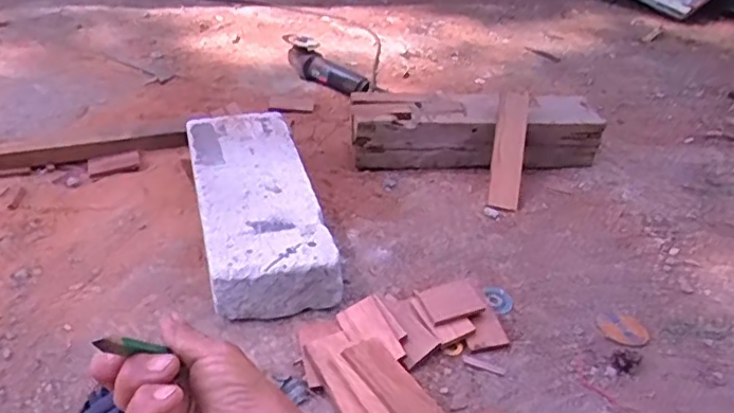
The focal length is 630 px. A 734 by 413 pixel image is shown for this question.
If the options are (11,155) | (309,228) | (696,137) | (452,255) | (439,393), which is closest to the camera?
(439,393)

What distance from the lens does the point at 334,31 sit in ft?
6.796

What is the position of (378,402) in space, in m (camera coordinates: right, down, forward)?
(0.015, 0.258, 0.831)

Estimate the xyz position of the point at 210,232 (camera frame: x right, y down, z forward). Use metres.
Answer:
(-0.248, 0.041, 1.005)

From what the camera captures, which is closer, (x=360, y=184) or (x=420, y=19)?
(x=360, y=184)

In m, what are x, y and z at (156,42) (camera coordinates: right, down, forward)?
(-0.638, -0.494, 1.914)

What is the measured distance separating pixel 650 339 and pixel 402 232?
17.99 inches

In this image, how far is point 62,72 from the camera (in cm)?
165.9

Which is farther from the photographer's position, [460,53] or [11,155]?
[460,53]

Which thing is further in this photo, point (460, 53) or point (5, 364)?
point (460, 53)

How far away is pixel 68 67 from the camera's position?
5.553 feet

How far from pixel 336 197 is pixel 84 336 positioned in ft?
1.716

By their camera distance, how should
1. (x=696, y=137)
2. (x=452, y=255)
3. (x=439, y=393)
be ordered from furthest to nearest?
1. (x=696, y=137)
2. (x=452, y=255)
3. (x=439, y=393)

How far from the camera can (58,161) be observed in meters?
1.307

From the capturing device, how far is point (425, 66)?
1.856 m

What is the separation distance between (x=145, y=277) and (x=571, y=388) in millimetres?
696

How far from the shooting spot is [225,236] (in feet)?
3.262

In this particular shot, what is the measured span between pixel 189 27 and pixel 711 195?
1592mm

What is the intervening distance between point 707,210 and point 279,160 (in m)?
0.948

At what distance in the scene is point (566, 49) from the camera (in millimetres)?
2142

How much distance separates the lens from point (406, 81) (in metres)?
1.770

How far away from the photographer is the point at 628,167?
1.505 meters

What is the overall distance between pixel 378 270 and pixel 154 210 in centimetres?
44.4
